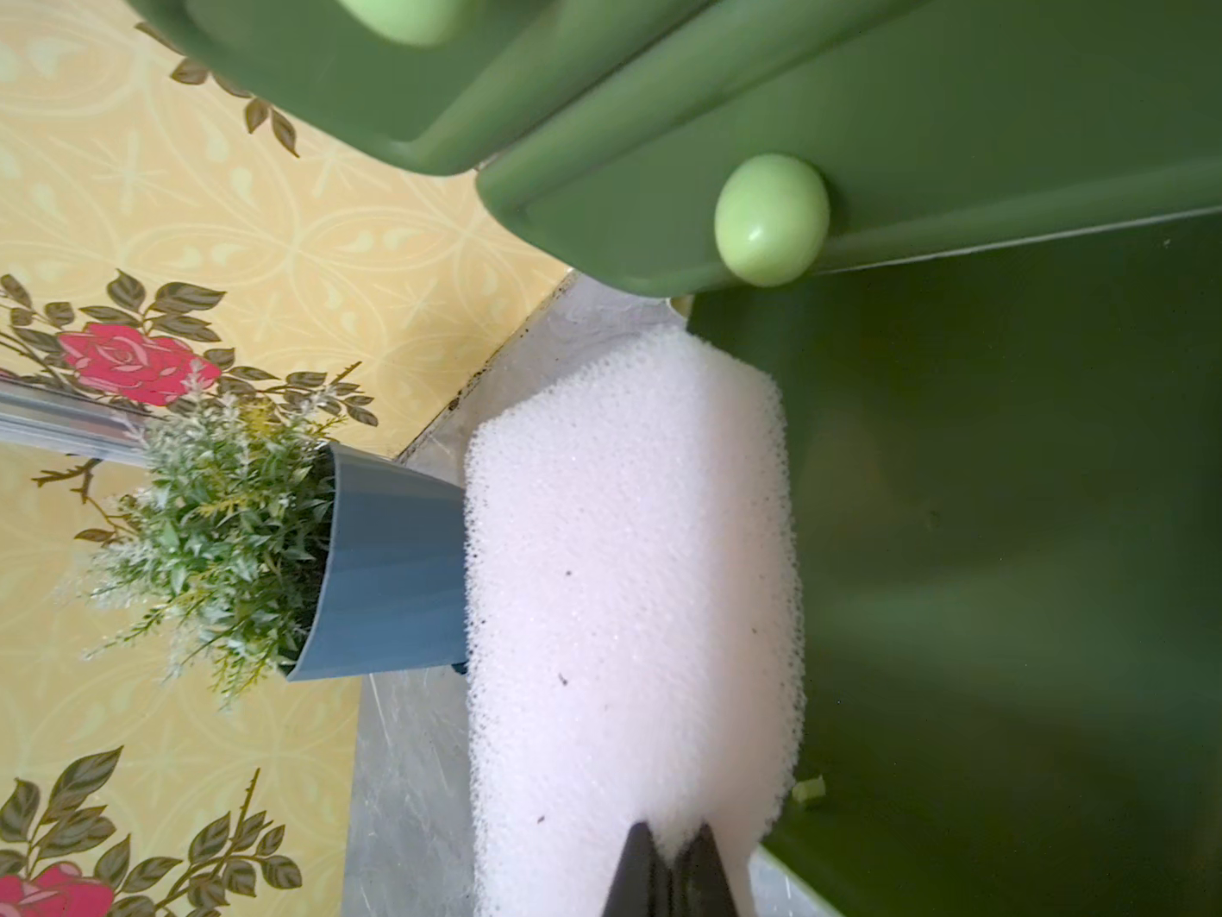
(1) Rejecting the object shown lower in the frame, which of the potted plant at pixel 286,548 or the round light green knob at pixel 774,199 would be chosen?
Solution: The round light green knob
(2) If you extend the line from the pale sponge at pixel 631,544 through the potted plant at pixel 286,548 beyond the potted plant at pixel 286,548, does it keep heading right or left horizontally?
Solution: Left
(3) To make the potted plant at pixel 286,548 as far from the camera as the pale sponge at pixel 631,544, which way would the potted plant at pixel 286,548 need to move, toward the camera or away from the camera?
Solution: Toward the camera
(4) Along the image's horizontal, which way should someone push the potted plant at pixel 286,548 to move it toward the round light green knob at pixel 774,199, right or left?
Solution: Right
